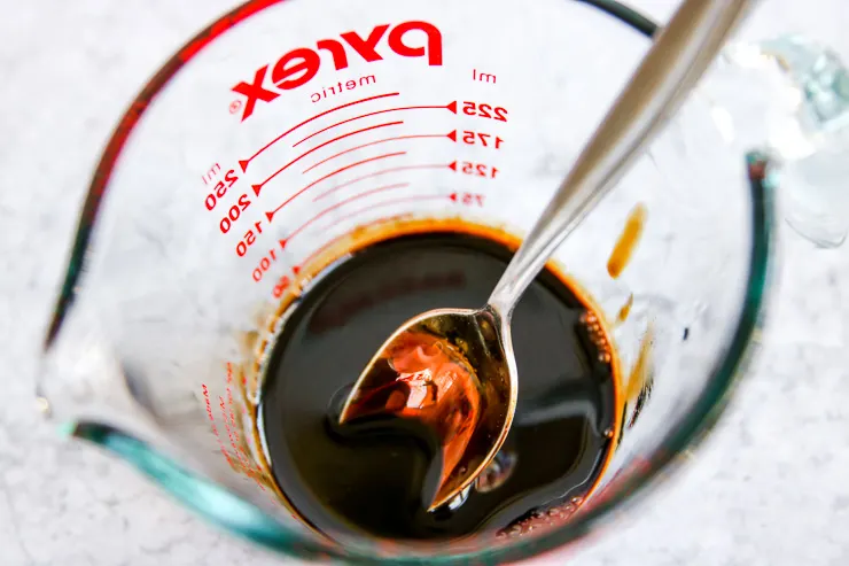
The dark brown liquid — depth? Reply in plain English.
The dark brown liquid sits about 21.7 centimeters away.

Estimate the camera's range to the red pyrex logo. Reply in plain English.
Depth: 20.4 centimeters.

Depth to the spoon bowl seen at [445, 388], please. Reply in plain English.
That's 21.8 centimeters.

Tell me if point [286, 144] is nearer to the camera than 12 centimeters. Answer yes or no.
No

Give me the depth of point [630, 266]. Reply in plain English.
Looks like 21.6 centimeters.

